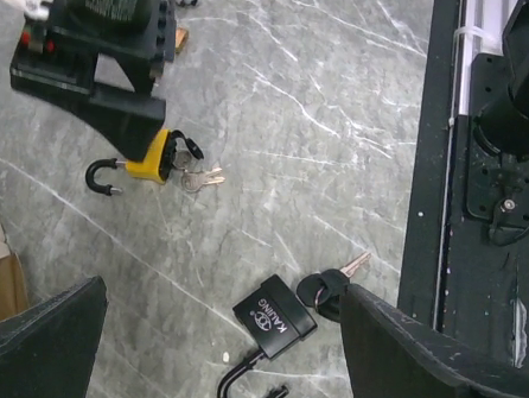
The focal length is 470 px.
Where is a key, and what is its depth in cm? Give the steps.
Position in the image: (192, 181)
Edge pixels: (181, 183), (225, 178)
Span in the image = sqrt((225 - 181)^2 + (183 - 178)^2) = 44 px
Physical span ≈ 4.2 cm
Depth = focal length * physical span / span in the image = 470 * 4.2 / 44 = 44.9 cm
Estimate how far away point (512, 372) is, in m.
0.079
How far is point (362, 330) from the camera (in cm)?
12.1
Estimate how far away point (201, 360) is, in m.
0.386
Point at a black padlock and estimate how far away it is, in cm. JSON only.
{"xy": [272, 311], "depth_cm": 37.4}
